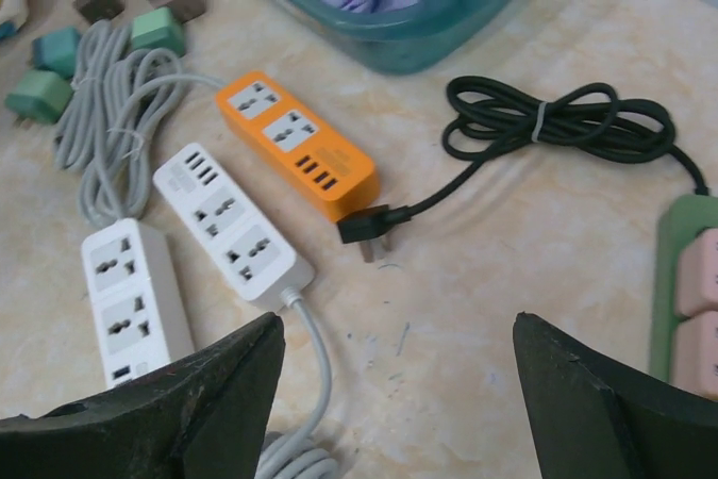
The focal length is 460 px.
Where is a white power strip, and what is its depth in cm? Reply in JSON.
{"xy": [127, 263], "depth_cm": 33.5}
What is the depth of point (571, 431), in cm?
9.9
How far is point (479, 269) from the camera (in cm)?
33.0
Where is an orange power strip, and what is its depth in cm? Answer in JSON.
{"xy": [318, 160], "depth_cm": 34.4}
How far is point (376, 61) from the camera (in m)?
0.390
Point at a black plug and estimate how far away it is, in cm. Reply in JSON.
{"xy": [365, 228], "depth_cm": 31.8}
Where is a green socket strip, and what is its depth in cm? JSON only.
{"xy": [697, 213], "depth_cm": 29.0}
